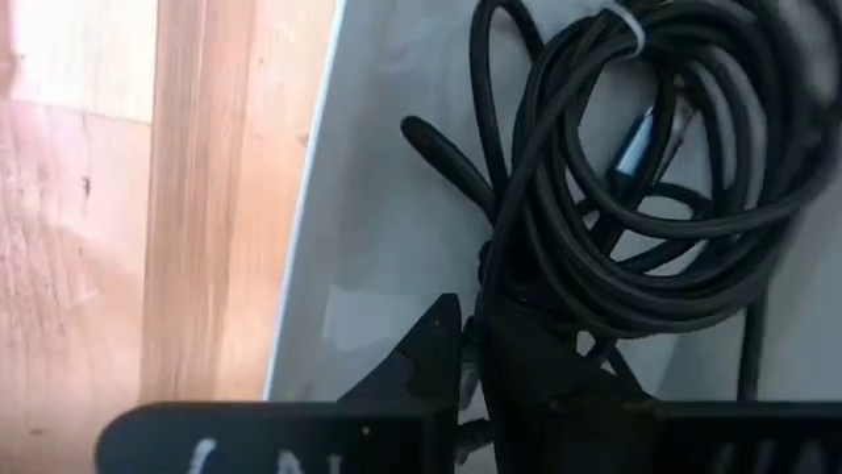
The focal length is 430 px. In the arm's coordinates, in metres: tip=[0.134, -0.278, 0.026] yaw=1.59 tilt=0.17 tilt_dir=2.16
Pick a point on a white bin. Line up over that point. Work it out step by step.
White bin: pixel (390, 231)
Where the gripper would land: (439, 271)
Gap right in the image ≈ -0.016 m
Gap up in the image ≈ 0.014 m
Image right, in the arm's axes = (cos(yaw), sin(yaw)) = (cos(1.59), sin(1.59)) = (-0.019, 1.000)
Image up, in the arm's axes = (-sin(yaw), cos(yaw)) = (-1.000, -0.019)
Move = gap right · image right + gap up · image up = -0.016 · (-0.019, 1.000) + 0.014 · (-1.000, -0.019) = (-0.014, -0.016) m
Goal = tip + move = (0.134, -0.278) + (-0.014, -0.016) = (0.120, -0.294) m
Length of the move = √((-0.014)² + (-0.016)²) = 0.021 m
Lined up before moving (within 0.02 m)? 0.021 ≥ 0.02, so no
